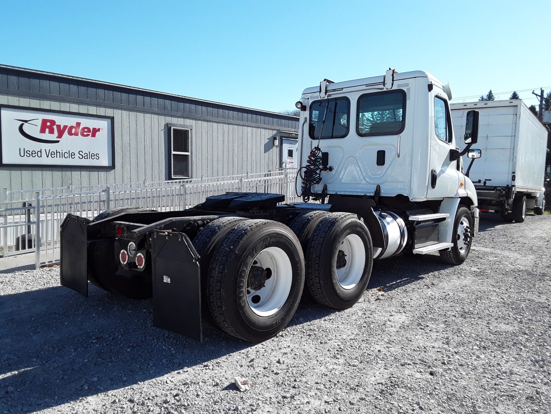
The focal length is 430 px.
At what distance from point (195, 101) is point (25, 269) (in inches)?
318

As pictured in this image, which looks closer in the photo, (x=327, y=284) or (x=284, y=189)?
(x=327, y=284)

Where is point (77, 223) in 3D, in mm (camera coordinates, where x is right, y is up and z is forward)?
(-2049, -173, 4398)

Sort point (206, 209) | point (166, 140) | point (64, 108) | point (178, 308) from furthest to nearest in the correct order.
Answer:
point (166, 140), point (64, 108), point (206, 209), point (178, 308)

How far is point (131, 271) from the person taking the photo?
4.16m

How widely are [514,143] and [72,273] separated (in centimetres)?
1314

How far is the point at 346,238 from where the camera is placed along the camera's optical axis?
4.97 m

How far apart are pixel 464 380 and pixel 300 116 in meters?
4.86

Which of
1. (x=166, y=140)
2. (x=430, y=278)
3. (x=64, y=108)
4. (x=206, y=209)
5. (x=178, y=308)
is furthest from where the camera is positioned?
(x=166, y=140)

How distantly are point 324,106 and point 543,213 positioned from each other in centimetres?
1695

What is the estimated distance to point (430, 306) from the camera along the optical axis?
5.10 metres

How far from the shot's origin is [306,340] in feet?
13.0

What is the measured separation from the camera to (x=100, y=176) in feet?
38.1

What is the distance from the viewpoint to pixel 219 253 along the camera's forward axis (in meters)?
3.60

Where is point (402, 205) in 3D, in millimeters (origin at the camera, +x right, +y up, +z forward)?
(1972, 25, 6582)

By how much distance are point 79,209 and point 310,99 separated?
17.2ft

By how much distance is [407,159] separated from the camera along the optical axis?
603 centimetres

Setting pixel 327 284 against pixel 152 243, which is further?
pixel 327 284

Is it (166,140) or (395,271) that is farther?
(166,140)

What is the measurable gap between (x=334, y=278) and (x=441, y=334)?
1.17 metres

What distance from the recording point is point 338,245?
462 cm

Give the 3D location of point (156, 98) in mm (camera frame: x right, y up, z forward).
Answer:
(-3480, 3184, 12469)

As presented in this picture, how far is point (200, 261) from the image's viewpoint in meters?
3.59
